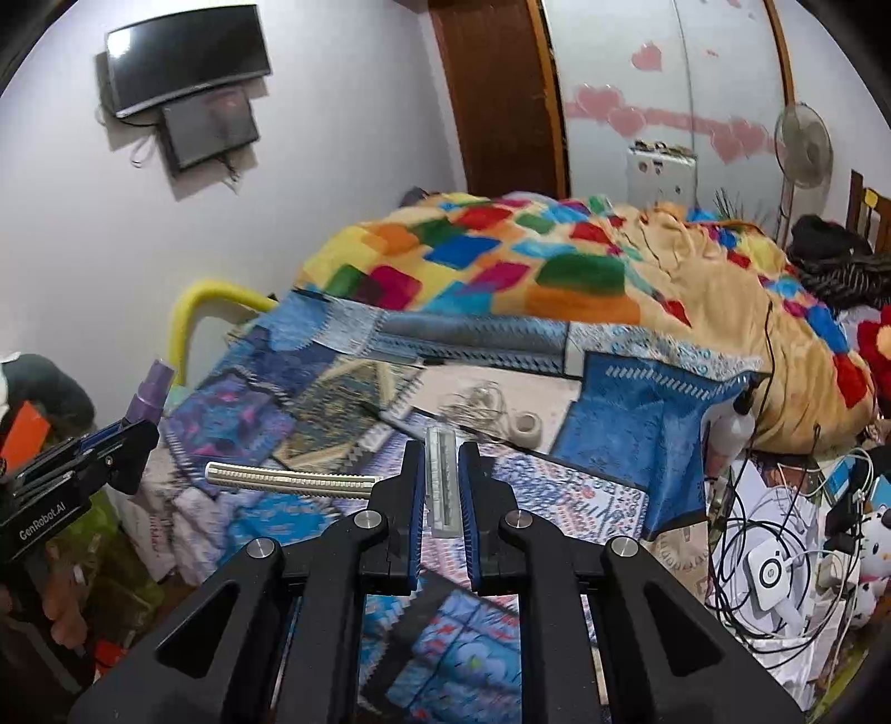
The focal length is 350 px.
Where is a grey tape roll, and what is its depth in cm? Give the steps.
Location: (524, 423)
Edge pixels: (525, 411), (525, 448)
Span in the image = 448 - 411 = 37 px
True span ~ 4.2 cm
Depth = focal length * true span / span in the image = 350 * 4.2 / 37 = 39.7 cm
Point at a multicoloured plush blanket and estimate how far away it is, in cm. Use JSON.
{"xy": [713, 285], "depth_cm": 48.1}
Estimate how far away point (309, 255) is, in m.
1.53
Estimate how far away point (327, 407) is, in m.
0.51
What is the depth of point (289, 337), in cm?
72.2
